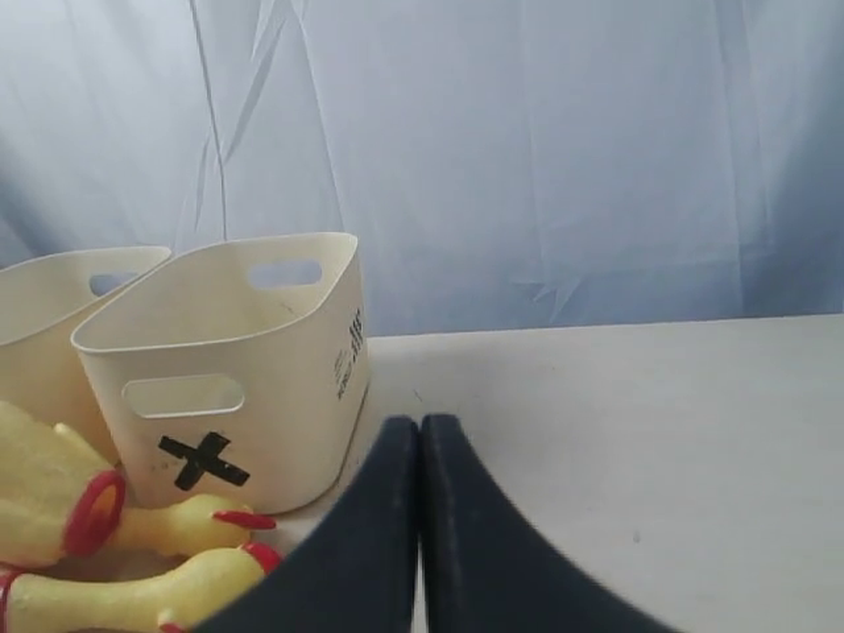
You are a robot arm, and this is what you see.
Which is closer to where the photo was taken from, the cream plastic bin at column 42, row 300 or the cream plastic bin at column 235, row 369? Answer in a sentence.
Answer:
Looking at the cream plastic bin at column 42, row 300 and the cream plastic bin at column 235, row 369, what sits nearer the lens is the cream plastic bin at column 235, row 369.
